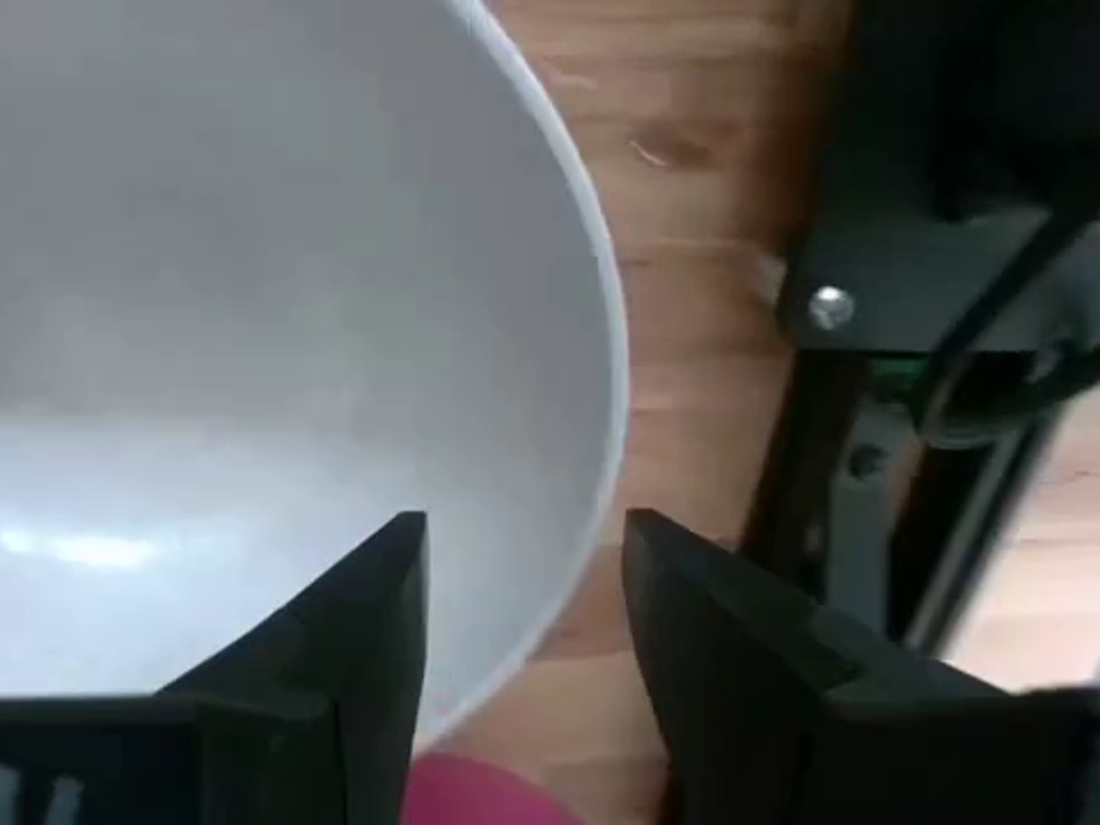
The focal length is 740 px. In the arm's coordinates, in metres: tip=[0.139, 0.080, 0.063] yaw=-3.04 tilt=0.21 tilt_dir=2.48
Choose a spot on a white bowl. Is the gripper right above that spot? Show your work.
White bowl: pixel (168, 287)
Going straight down, the gripper lands at: (472, 373)
Error right in the image ≈ -0.063 m
Error up in the image ≈ 0.016 m
Image right, in the arm's axes = (cos(yaw), sin(yaw)) = (cos(-3.04), sin(-3.04)) = (-0.995, -0.101)
Image up, in the arm's axes = (-sin(yaw), cos(yaw)) = (0.101, -0.995)
Move = error right × image right + error up × image up = -0.063 × (-0.995, -0.101) + 0.016 × (0.101, -0.995) = (0.064, -0.010) m
New position = tip + move = (0.139, 0.080) + (0.064, -0.010) = (0.203, 0.070) m
Distance to move = √(0.064² + (-0.010)²) = 0.065 m
Lined up (within 0.02 m)? 0.065 ≥ 0.02, so no
